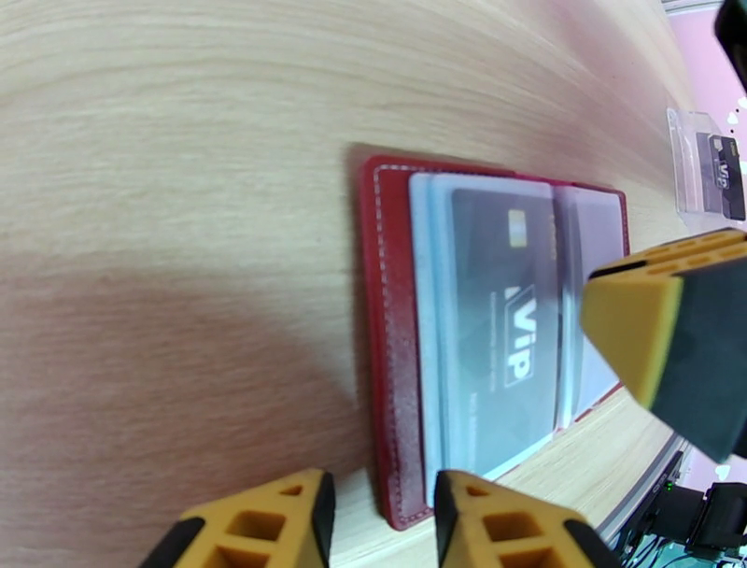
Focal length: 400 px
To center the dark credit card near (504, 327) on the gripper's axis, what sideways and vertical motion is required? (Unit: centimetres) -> 3.5 cm right, 2.4 cm up.
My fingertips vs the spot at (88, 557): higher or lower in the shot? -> Higher.
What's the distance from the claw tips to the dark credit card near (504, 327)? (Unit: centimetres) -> 5.6 cm.
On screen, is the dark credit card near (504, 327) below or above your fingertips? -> Above.
